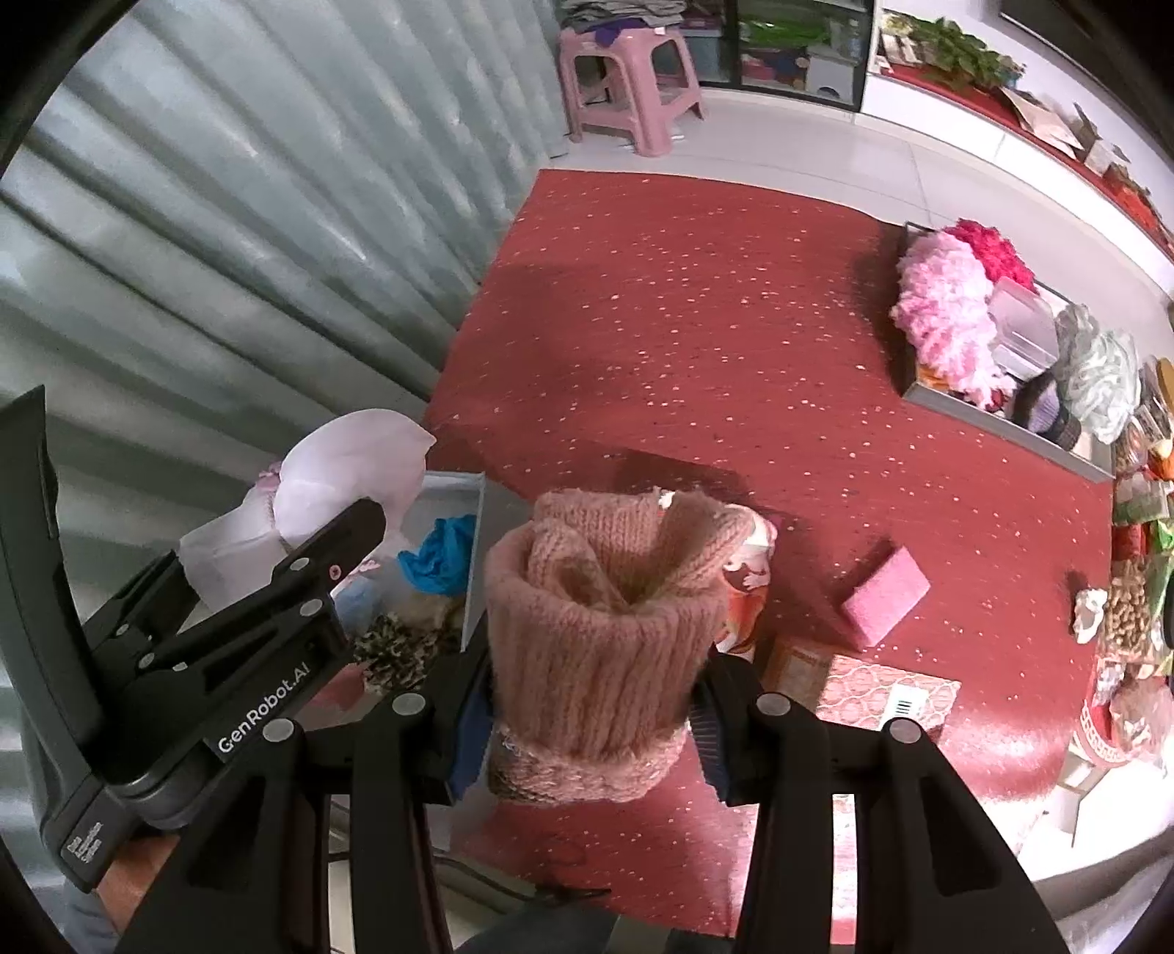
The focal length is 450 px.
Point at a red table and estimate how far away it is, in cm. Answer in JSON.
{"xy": [698, 330], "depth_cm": 37.7}
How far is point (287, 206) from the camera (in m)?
0.461
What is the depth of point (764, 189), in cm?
39.1
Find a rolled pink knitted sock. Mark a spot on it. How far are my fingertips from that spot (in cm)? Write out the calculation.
Where the fingertips would meet: pixel (593, 627), depth ~ 12.9 cm
Rolled pink knitted sock: pixel (608, 624), depth ~ 7.9 cm
Ahead = object depth - fingertip depth = 7.9 - 12.9 = -5.0 cm
Right of the fingertips ~ 0.2 cm
Down from the fingertips ~ -1.5 cm
Total distance = sqrt(ahead**2 + right**2 + down**2) = sqrt((-5.0)**2 + 0.2**2 + (-1.5)**2) = 5.2 cm
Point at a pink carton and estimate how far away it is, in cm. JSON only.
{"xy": [880, 694], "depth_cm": 16.3}
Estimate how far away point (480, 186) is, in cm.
86.1
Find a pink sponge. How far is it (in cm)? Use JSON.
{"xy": [885, 595], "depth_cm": 28.3}
